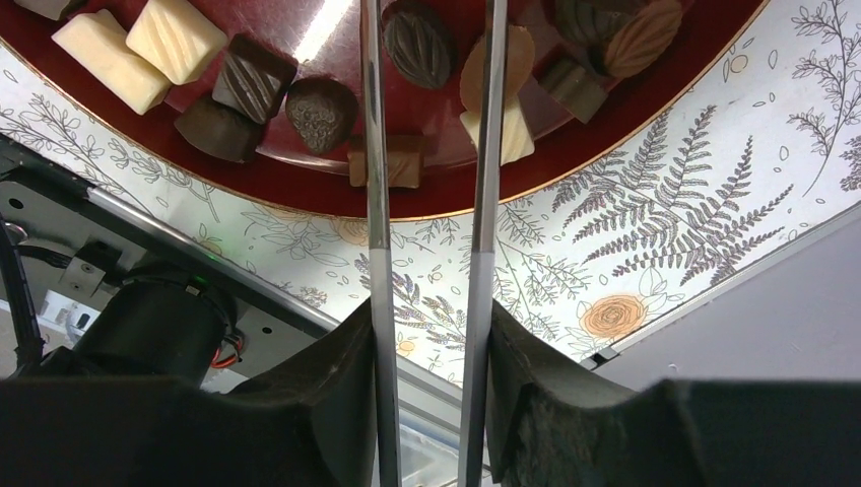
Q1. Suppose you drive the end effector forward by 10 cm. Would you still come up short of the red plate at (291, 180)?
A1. nope

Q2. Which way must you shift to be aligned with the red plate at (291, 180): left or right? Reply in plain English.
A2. To reach the red plate at (291, 180), the hand has to go left.

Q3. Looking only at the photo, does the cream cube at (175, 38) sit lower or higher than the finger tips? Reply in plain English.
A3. The cream cube at (175, 38) is higher in the photo.

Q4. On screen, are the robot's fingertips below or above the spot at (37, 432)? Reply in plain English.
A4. In the picture, the robot's fingertips are above the spot at (37, 432).

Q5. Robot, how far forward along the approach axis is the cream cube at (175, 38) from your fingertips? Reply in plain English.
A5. The approach-axis offset between the TCP and the cream cube at (175, 38) is 0.084 m.

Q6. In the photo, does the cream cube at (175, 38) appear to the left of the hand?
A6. yep

